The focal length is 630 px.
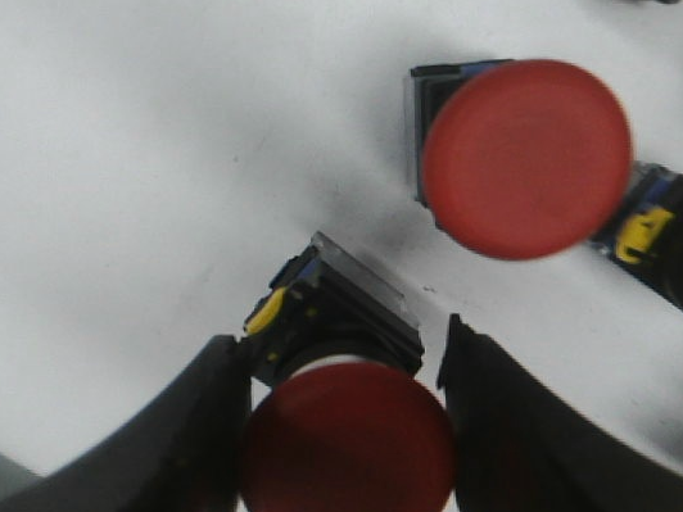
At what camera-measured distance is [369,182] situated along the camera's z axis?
0.634ft

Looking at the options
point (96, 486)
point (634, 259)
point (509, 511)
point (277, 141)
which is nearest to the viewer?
point (96, 486)

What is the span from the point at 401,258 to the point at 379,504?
10.2cm

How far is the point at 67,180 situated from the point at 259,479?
123 mm

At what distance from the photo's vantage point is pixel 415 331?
6.29 inches

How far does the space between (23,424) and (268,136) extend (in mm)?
126

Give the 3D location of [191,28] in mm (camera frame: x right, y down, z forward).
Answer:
(-43, -65, 179)

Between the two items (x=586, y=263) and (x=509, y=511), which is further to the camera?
(x=586, y=263)

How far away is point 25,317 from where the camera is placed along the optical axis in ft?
0.664

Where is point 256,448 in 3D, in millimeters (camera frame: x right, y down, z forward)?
(-14, 32, 108)

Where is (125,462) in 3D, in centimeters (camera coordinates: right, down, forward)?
(-2.6, 2.5, 7.7)

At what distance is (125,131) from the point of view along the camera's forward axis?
0.187 metres

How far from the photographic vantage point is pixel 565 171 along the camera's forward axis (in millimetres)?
117

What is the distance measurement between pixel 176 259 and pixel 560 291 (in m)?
0.123

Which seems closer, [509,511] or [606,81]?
[509,511]

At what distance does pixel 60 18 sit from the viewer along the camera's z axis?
0.177 meters

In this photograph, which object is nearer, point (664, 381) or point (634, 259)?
point (634, 259)

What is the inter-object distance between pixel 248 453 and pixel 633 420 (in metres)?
0.161

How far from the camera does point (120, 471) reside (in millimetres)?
75

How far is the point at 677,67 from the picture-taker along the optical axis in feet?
0.607

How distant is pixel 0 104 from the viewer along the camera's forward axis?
18.3 cm

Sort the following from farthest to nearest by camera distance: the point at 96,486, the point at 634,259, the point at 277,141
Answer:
the point at 277,141, the point at 634,259, the point at 96,486

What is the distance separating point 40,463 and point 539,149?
7.63 inches
